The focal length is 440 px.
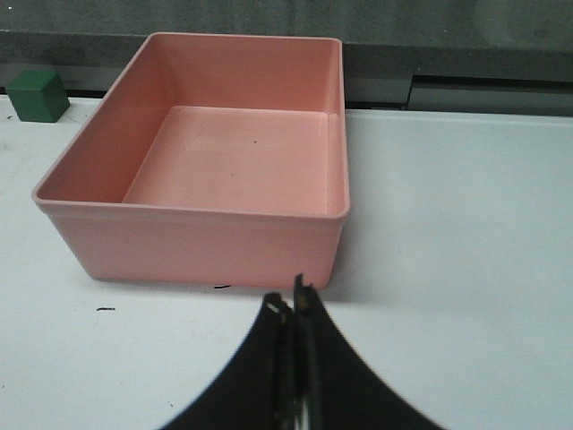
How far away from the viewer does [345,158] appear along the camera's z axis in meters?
0.365

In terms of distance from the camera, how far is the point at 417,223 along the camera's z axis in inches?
18.02

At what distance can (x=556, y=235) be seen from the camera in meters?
0.447

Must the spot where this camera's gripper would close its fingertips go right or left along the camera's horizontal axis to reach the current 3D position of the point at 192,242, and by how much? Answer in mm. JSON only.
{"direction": "left", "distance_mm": 75}

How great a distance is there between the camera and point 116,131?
458 millimetres

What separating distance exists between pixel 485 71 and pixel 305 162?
265 millimetres

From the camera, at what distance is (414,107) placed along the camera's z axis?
0.629 m

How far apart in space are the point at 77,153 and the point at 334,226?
0.234 meters

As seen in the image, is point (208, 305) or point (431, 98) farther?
point (431, 98)

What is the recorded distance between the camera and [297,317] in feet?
0.321

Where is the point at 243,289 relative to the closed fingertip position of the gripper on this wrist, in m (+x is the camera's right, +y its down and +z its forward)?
(-0.039, 0.044, 0.279)

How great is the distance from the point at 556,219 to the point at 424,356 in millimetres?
232

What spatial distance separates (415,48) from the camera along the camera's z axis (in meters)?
0.558

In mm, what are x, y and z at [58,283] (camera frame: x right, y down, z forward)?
(-202, 71, 399)

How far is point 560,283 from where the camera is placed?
1.320 ft

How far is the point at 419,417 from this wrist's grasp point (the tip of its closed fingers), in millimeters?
56

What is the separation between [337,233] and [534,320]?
190 millimetres

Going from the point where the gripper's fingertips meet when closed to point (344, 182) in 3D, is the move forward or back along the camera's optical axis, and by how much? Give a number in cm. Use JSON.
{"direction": "forward", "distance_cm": 22.5}

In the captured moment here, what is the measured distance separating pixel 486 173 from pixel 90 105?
20.66 inches

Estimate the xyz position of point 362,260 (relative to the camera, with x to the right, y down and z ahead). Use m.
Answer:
(0.075, 0.053, 0.421)

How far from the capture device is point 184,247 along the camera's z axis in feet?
1.172

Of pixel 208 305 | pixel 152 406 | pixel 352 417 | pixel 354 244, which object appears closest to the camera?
pixel 352 417

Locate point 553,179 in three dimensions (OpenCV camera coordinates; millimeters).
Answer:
(310, -29, 511)

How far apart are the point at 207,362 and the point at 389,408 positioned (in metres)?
0.304

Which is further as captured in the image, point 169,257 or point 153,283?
point 153,283

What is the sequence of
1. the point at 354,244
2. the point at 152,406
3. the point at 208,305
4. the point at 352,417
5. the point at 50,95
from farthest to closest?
the point at 50,95, the point at 354,244, the point at 208,305, the point at 152,406, the point at 352,417
